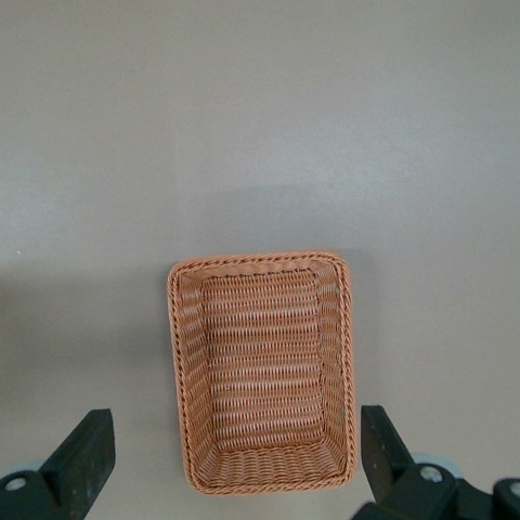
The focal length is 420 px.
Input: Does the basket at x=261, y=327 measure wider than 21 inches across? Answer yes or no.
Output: No.
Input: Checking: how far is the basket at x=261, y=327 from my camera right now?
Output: That's 0.63 metres.
